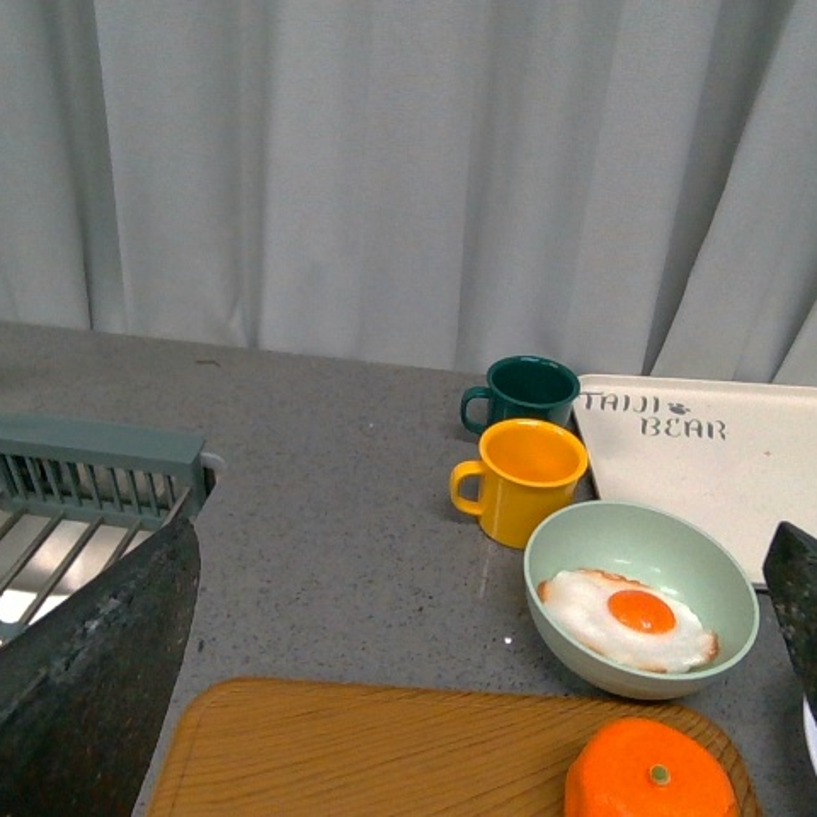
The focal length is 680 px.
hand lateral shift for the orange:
0.087 metres right
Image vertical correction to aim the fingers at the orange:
down
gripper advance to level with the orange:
0.096 metres
